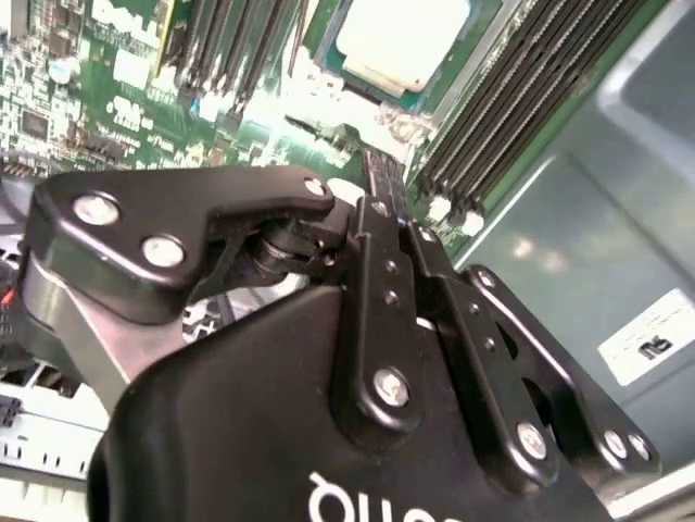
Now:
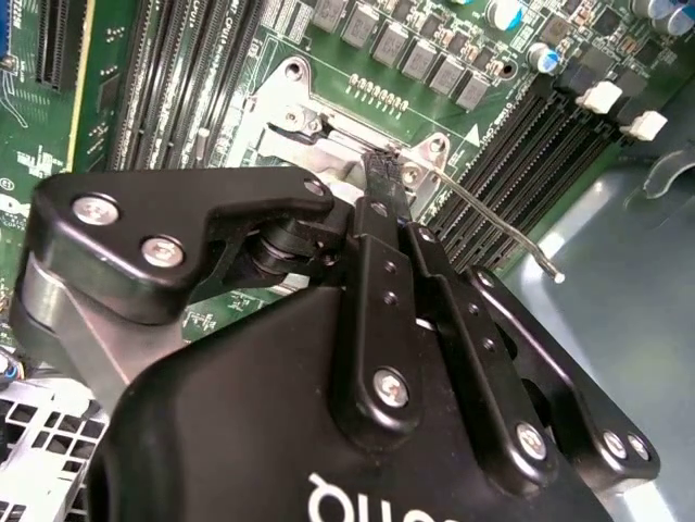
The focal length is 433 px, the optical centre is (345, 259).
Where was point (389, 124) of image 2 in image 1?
out of view
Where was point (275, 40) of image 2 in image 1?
out of view
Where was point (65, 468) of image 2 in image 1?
hidden
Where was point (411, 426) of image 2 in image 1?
on the gripper
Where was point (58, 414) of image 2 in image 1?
hidden
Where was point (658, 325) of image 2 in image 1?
out of view
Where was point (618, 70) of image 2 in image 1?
out of view
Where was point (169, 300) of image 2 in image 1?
on the gripper
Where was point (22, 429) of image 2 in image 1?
hidden
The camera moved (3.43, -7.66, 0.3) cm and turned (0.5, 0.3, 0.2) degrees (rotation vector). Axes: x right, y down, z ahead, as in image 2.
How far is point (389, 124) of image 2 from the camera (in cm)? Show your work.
Match in image 1: out of view, so can't triangulate
Estimated depth ≈ 15.0 cm
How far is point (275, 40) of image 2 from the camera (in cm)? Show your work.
Match in image 1: out of view, so can't triangulate
Estimated depth ≈ 13.3 cm
